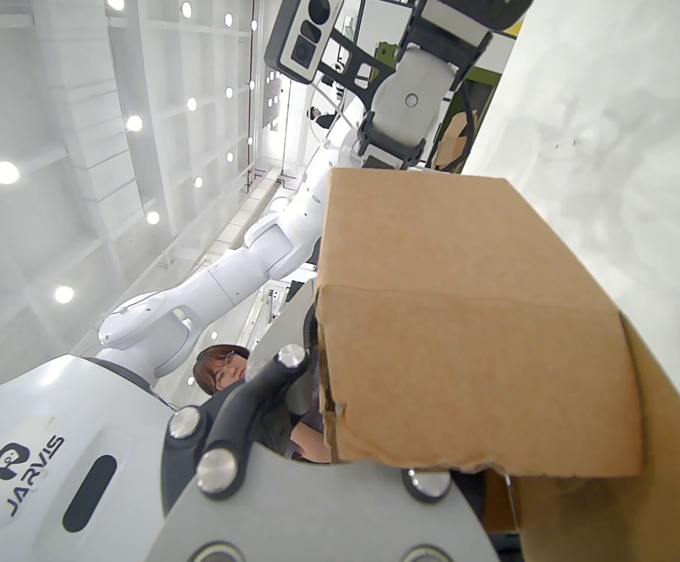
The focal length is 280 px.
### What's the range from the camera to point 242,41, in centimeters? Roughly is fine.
565 centimeters

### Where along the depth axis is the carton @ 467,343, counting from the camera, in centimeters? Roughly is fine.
6 centimeters

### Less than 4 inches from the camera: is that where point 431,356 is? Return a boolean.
true

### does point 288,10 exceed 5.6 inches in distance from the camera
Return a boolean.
true

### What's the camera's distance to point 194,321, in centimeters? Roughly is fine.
48 centimeters

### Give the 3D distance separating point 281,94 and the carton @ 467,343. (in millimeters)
7596 millimeters

